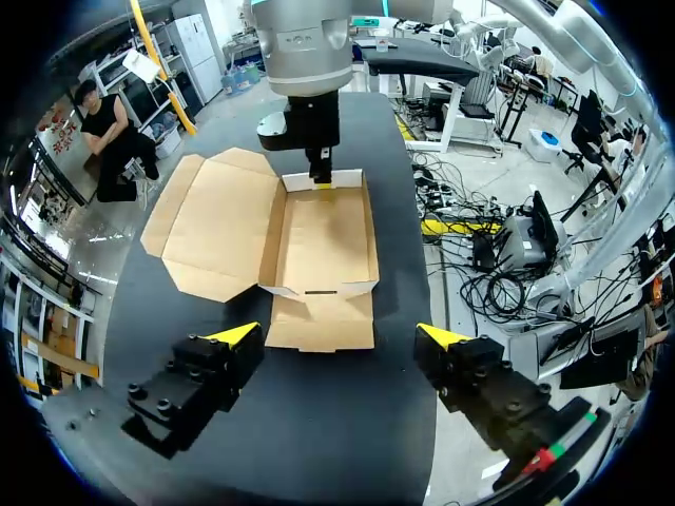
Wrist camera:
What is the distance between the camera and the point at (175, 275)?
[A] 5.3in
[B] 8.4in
B
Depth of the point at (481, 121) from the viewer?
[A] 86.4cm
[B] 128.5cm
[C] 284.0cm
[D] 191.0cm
B
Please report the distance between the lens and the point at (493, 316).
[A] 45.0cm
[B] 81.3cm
B
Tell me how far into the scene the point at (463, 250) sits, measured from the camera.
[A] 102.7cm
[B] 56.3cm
A
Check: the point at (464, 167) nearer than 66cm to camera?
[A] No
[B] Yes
A
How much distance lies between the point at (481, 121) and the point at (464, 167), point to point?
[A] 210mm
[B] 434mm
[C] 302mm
B
